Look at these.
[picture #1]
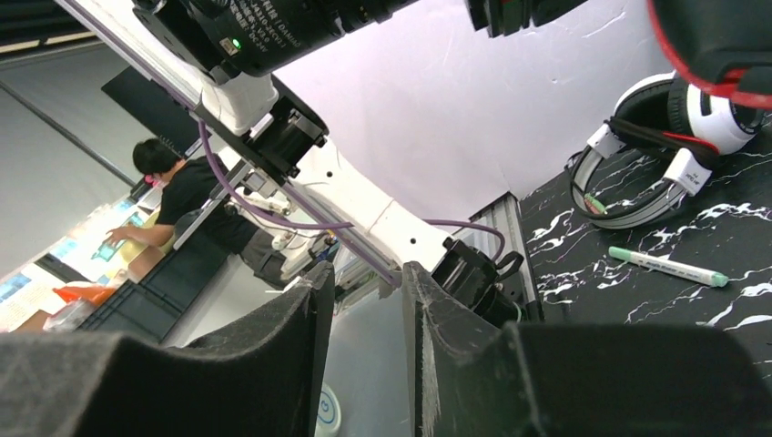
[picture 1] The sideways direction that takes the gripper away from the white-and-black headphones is left.
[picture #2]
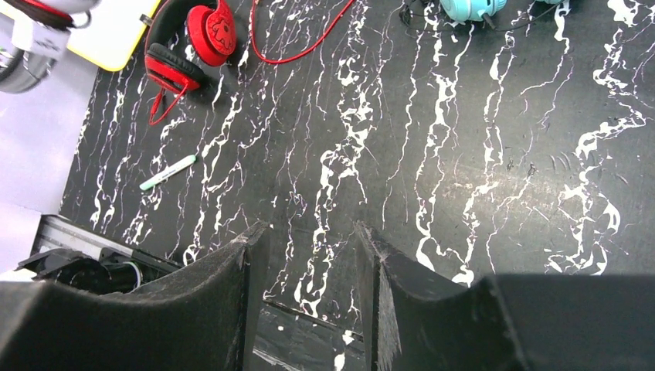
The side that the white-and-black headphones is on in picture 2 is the left.
